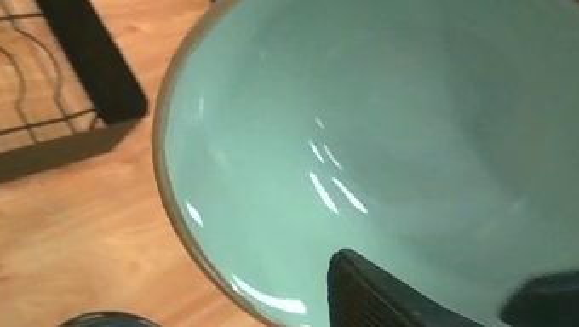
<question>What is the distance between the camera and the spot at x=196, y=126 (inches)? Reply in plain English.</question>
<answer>Relative to the camera, the spot at x=196, y=126 sits at a depth of 7.3 in.</answer>
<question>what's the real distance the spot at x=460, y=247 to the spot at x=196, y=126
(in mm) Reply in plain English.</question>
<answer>The spot at x=196, y=126 lies at a distance from the spot at x=460, y=247 of about 72 mm.</answer>
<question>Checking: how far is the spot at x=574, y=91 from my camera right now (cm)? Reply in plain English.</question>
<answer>In camera coordinates, the spot at x=574, y=91 has a depth of 16.2 cm.</answer>
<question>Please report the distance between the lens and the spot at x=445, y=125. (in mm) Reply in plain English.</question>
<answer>The spot at x=445, y=125 lies at roughly 182 mm from the camera.</answer>
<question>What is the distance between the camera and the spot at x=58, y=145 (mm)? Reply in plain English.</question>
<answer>The z-distance from the camera to the spot at x=58, y=145 is 457 mm.</answer>
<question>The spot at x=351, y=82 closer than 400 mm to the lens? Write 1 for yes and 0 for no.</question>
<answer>1</answer>
